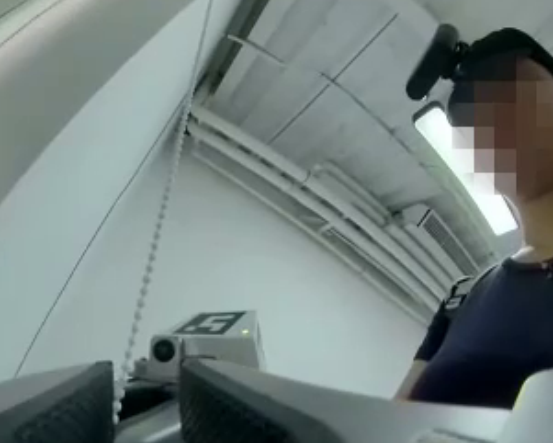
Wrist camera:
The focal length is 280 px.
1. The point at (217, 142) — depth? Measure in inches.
76.4 inches or so.
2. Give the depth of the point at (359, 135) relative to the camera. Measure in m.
It's roughly 2.111 meters from the lens.
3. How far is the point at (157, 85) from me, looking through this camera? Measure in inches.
I'd say 22.6 inches.
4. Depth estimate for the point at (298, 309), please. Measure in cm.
Maybe 233.3 centimeters.
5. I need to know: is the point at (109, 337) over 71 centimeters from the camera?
yes
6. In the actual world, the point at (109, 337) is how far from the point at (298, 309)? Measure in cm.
My estimate is 149.9 centimeters.
